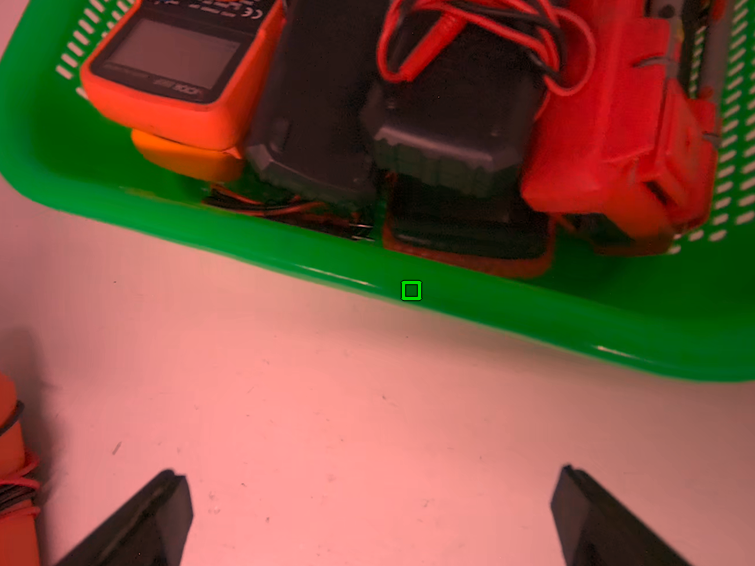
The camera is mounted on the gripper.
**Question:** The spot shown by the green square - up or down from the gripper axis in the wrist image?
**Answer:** Up.

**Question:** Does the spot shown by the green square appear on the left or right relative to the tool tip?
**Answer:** Right.

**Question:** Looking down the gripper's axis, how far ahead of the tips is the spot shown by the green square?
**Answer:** 55 mm.

